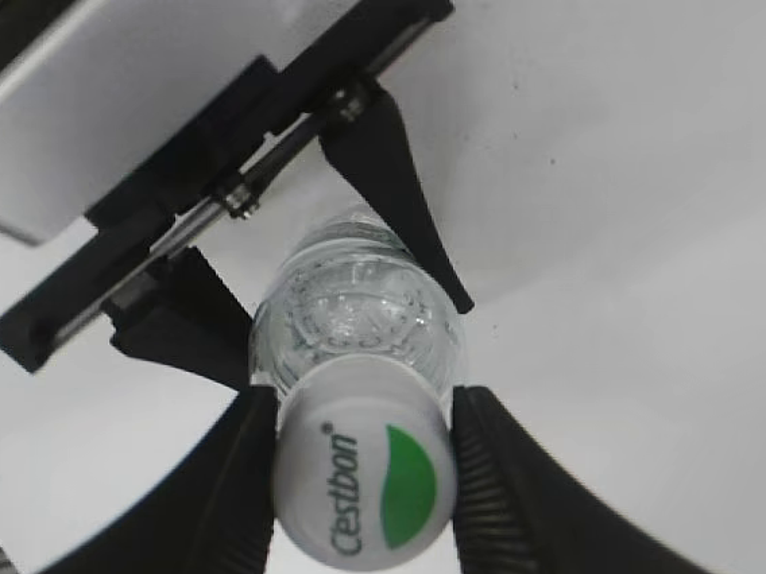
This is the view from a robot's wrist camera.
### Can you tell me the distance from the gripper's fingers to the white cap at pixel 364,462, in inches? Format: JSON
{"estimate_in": 0.7}

